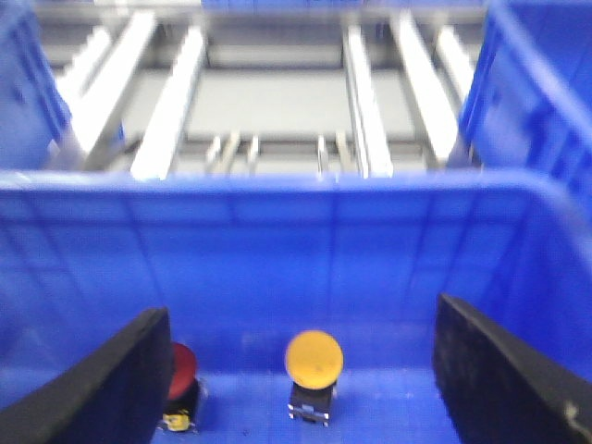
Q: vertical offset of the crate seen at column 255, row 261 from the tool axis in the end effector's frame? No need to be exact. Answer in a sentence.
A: For the arm to point straight at the crate seen at column 255, row 261, its up/down shift in the end effector's frame is 9 cm down.
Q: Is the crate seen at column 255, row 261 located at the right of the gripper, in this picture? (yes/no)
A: No.
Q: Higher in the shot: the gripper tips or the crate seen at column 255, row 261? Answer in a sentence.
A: In the shot, the crate seen at column 255, row 261 appears higher than the gripper tips.
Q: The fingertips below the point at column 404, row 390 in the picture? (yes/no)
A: No.
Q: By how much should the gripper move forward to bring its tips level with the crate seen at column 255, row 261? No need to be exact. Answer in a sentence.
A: The gripper's remaining advance to be level with the crate seen at column 255, row 261 is 21 cm.
